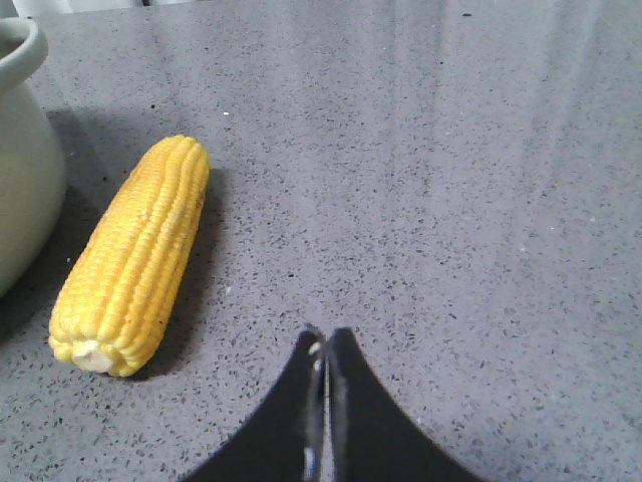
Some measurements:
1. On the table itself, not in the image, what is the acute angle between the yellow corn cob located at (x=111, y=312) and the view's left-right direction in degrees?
82
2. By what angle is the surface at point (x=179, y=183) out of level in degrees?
41
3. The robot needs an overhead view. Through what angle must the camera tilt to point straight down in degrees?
44
